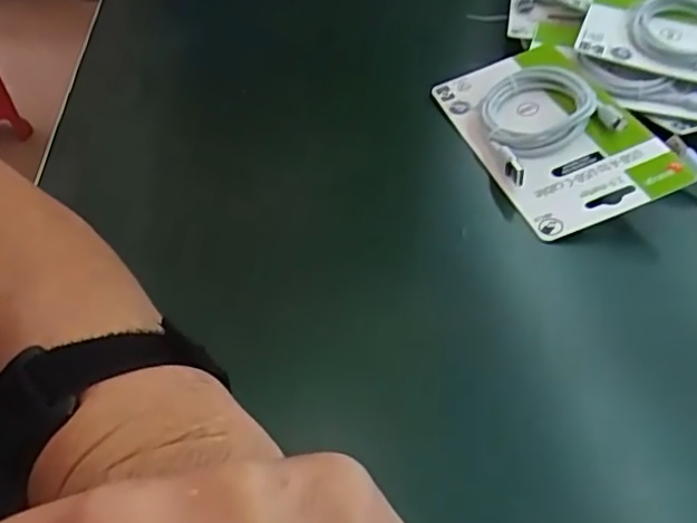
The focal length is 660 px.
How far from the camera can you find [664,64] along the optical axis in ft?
1.389

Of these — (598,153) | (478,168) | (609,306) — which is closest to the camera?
(609,306)

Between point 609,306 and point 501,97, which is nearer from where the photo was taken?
point 609,306

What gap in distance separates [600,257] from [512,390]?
0.089m

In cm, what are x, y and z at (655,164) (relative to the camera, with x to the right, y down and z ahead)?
(17.6, -5.6, 37.5)

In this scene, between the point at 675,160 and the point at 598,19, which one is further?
the point at 598,19

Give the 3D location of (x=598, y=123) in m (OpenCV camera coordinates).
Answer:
(0.155, -0.086, 0.406)

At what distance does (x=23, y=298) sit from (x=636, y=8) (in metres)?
0.413

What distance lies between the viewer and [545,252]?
0.374 meters

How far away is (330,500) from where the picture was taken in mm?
118

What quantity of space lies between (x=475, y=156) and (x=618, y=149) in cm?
9.0

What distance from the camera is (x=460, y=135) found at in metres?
0.459

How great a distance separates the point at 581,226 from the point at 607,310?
0.049m

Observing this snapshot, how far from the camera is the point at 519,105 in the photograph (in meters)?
0.440

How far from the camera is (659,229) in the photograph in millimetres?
367

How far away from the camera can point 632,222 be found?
36.7 centimetres

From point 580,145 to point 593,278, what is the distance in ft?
0.291

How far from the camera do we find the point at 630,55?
1.412ft

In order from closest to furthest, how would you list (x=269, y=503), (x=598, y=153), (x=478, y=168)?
(x=269, y=503)
(x=598, y=153)
(x=478, y=168)

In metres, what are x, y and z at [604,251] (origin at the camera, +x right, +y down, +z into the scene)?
(0.143, -0.006, 0.366)

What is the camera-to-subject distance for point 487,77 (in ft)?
1.537

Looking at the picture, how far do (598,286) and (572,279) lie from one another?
1.4 centimetres

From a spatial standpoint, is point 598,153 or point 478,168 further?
point 478,168
